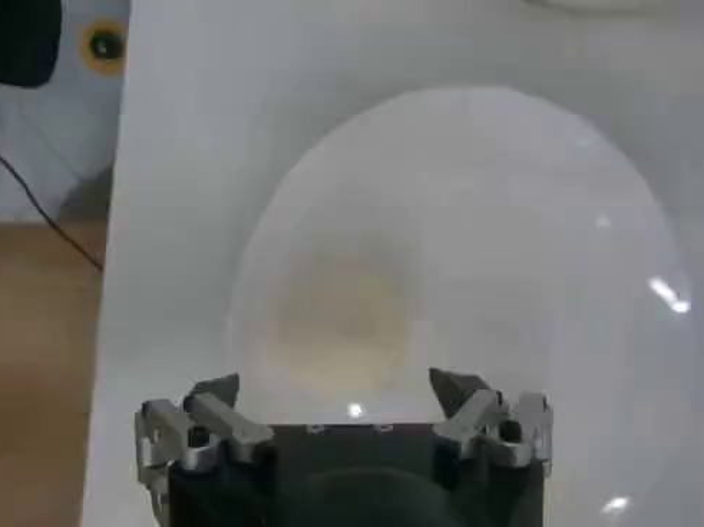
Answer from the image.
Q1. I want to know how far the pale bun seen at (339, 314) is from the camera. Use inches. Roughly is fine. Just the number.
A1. 11

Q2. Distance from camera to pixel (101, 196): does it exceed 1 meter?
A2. no

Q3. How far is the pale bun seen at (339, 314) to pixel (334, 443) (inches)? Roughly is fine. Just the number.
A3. 6

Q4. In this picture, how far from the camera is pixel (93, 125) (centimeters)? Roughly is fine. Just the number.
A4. 74

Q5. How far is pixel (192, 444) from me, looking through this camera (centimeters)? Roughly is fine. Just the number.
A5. 12

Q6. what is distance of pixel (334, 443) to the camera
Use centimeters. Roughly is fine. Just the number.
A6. 13

